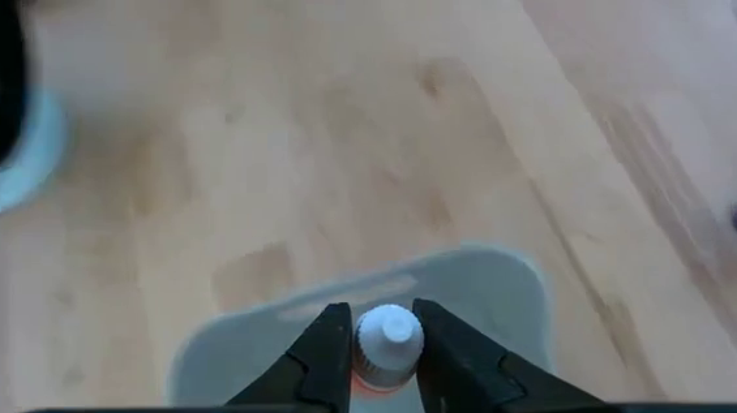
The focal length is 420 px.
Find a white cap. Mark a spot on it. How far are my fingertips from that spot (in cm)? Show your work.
Where the fingertips would meet: at (377, 312), depth ≈ 11.0 cm
White cap: at (389, 332), depth ≈ 8.6 cm
Ahead = object depth − fingertip depth = 8.6 − 11.0 = -2.4 cm
Right of the fingertips ≈ 0.0 cm
Down from the fingertips ≈ 0.0 cm
Total distance = √(ahead² + right² + down²) = √((-2.4)² + 0.0² + 0.0²) = 2.4 cm
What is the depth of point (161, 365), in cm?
23.5
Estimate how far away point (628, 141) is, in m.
0.216
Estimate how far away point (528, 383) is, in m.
0.063
